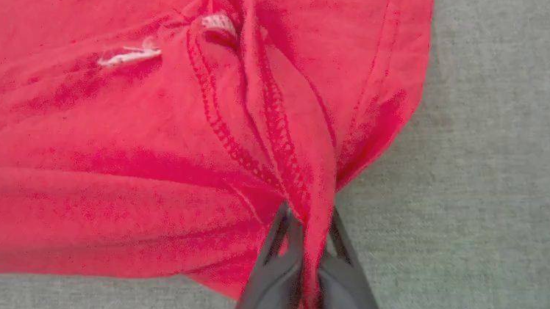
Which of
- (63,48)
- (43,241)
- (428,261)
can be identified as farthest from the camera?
(63,48)

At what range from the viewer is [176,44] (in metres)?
0.133

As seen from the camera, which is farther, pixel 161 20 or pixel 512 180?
pixel 161 20

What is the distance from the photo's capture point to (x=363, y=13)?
0.138 m

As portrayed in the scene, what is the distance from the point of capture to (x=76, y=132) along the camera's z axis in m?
0.143

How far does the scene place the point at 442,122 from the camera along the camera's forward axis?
0.127 meters

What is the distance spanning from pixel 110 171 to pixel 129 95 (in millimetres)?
30

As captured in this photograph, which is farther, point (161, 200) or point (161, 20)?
point (161, 20)

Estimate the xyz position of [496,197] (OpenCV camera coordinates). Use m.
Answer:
(0.075, 0.015, 0.117)

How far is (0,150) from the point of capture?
0.486ft

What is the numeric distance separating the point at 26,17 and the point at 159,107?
8.9cm

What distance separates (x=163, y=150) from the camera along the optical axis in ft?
0.426

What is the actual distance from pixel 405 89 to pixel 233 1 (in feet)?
0.240

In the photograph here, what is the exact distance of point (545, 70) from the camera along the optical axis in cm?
12.5

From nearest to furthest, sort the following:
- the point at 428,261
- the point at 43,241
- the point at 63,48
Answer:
1. the point at 428,261
2. the point at 43,241
3. the point at 63,48

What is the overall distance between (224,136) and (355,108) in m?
0.045

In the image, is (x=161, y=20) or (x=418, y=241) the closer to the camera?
(x=418, y=241)

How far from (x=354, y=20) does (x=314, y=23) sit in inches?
0.61

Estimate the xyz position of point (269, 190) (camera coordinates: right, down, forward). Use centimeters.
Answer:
(-0.2, 1.2, 11.8)

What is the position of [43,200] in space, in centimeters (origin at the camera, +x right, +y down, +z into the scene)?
(-8.6, 1.7, 14.1)

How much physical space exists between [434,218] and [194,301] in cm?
8.8

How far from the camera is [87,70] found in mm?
150

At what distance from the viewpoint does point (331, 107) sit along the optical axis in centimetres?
12.5
